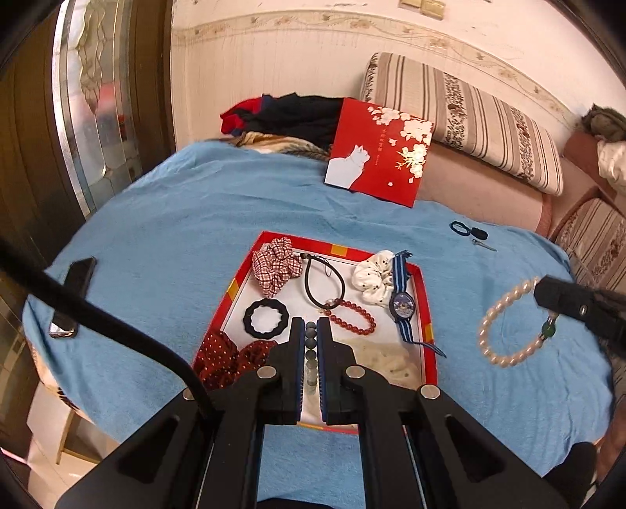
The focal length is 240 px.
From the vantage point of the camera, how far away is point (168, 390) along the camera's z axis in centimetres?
20.3

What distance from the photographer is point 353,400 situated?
6.8cm

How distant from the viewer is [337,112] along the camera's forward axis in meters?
0.70

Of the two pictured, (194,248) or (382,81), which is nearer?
(194,248)

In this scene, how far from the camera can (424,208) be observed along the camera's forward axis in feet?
1.90

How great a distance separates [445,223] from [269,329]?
501 millimetres

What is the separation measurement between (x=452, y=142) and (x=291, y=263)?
55.1 cm

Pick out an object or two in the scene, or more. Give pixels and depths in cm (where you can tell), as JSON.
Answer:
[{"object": "red cat-print box lid", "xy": [382, 151], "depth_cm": 52.1}, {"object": "watch", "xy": [403, 305], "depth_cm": 31.3}, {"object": "pale bead bracelet", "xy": [502, 360]}, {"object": "black ring", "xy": [266, 322]}, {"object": "pin", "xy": [482, 244], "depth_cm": 48.6}, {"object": "red-rimmed tray", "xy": [425, 298], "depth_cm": 32.0}]

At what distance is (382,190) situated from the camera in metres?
0.56

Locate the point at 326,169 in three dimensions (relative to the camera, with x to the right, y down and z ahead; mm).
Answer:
(40, -252, 621)

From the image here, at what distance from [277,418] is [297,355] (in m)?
0.03

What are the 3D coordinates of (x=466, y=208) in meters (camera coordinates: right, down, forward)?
(0.479, -0.166, 0.618)

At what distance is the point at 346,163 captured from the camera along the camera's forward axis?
1.799ft

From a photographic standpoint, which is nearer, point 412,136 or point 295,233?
point 295,233

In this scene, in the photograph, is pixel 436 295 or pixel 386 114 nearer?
pixel 436 295

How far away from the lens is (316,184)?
0.57 metres

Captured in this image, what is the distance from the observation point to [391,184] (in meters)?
0.55

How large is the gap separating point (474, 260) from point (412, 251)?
0.16 metres
